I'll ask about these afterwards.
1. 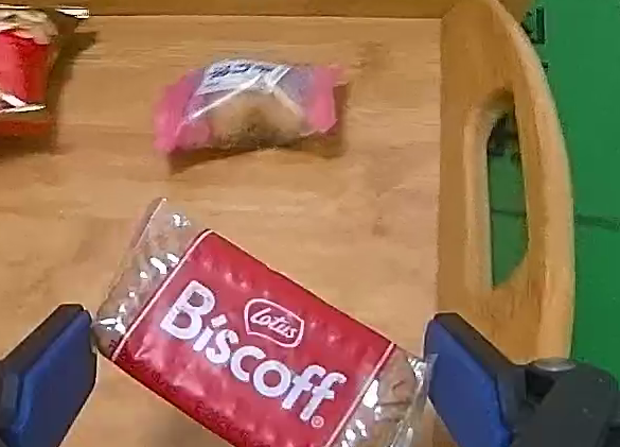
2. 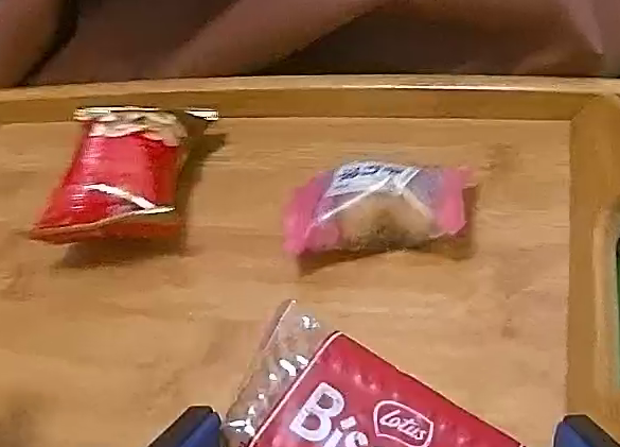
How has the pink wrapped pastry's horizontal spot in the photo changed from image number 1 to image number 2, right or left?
Right
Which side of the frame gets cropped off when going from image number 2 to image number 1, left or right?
Left
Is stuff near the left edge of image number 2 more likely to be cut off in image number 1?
Yes
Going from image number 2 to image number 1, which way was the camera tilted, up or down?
Down
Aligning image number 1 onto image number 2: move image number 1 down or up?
Down
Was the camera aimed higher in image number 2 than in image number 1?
Yes
